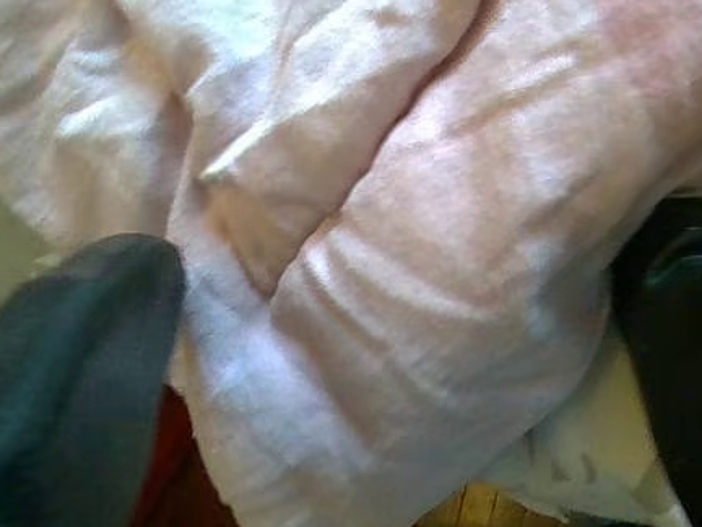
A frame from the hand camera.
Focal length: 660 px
i need the depth for the blanket near column 411, row 212
Use centimetres. Round it. Digits only. 8
How far do you reckon the blanket near column 411, row 212 is from the spot at pixel column 163, row 163 (centimetres)? Round it. Digits only. 5
Along the viewing direction, how far away is the spot at pixel column 670, row 223 (centimetres)? Round it. Digits only. 8
Tell me the distance between the camera and the spot at pixel column 163, row 163. Use centimetres. Round it. Digits only. 11
The spot at pixel column 670, row 223 is how far from the spot at pixel column 592, row 165 (centimetres)? Round it. Digits only. 2
